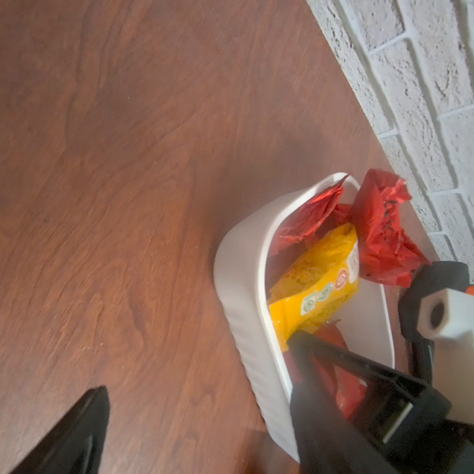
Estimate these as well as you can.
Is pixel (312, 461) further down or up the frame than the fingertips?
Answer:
Down
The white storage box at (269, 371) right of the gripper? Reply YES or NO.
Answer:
YES
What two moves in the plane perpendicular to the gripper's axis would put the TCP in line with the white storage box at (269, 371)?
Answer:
Right: 5.1 centimeters, down: 9.1 centimeters
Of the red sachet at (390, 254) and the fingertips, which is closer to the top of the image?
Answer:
The red sachet at (390, 254)
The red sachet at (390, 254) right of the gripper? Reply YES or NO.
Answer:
YES
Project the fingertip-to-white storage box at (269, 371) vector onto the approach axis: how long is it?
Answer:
Approximately 7.9 centimeters
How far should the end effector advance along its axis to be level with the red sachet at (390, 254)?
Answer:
Approximately 13.4 centimeters
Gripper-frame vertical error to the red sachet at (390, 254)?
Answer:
Down: 2.4 centimeters
